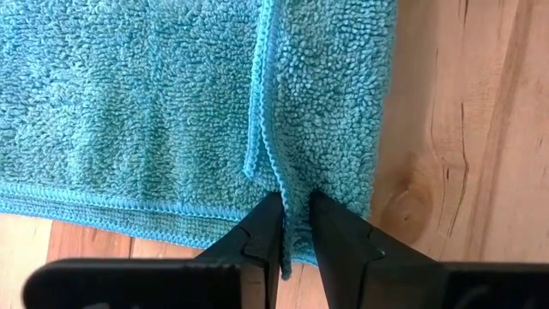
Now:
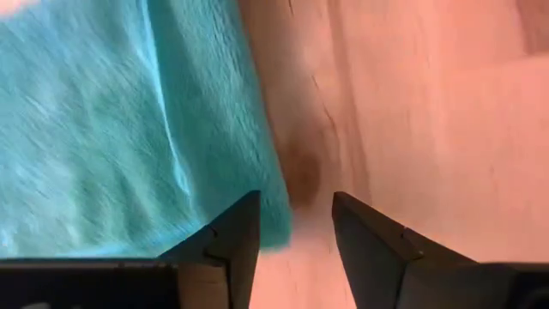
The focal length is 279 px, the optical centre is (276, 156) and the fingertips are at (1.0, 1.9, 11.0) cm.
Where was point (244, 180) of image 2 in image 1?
[330, 188]
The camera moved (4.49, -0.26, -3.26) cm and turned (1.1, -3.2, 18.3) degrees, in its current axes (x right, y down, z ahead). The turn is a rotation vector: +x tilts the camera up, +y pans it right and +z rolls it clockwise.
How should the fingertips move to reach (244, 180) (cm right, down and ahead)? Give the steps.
Same point in image 1: (330, 188)
Lens distortion: small
Without the rotation = (330, 188) rotated by (-1.1, 3.2, -18.3) degrees = (355, 172)
Disparity in x = 355 - 244 = 111 px
Pixels from centre = 355 - 276 = 79 px
Depth = (focal length · move right - pixels from centre · move ahead) / disparity = (279 · 4.49 - 79 · (-3.26)) / 111 = (1252.71 - (-257.54)) / 111 = 1510.25 / 111 = 13.6 cm
Right of the camera = (x - centre x) · depth / focal length = (244 - 276) · 13.6 / 279 = -1.6 cm
Down from the camera = (y - centre y) · depth / focal length = (180 - 156) · 13.6 / 279 = 1.2 cm
Offset = (right, down, depth) - fingertips = (-1.6, 1.2, 13.6) - (1.0, 1.9, 11.0) = (-2.6, -0.7, 2.6) cm
If I closed now, would that point be between the fingertips? no
